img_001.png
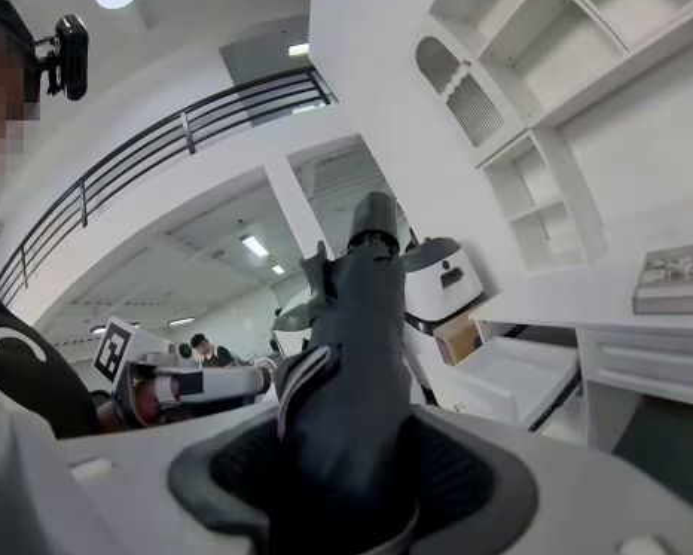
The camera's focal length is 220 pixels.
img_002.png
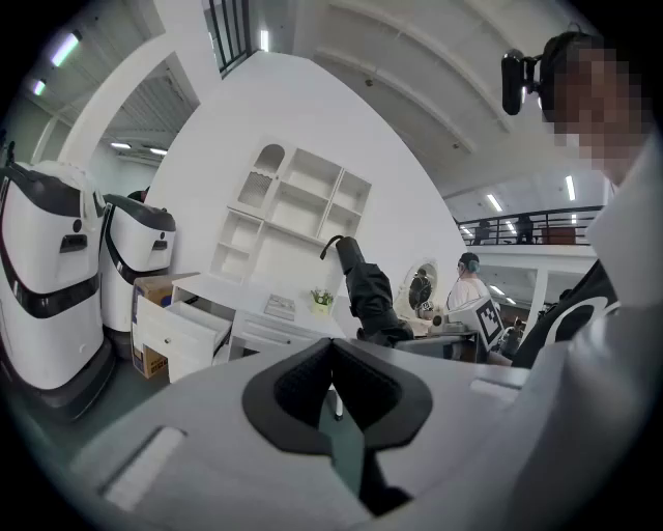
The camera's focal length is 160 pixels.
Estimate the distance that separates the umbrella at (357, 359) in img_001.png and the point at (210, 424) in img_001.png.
0.2ft
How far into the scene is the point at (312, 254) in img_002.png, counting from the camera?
4.6ft
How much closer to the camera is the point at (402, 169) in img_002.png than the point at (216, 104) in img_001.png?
1.5ft
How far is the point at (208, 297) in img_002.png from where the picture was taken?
2.2ft
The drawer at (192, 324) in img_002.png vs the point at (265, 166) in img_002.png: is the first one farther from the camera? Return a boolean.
False
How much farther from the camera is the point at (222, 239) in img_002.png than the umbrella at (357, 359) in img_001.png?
3.1ft
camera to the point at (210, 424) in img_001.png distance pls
0.2ft
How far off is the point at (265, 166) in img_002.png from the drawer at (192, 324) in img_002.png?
4.0ft
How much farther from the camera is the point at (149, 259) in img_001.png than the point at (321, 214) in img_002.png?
3.6ft
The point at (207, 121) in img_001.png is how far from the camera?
6.8ft
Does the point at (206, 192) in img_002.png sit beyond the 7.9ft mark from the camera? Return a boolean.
False
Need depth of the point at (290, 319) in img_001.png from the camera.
3.4ft
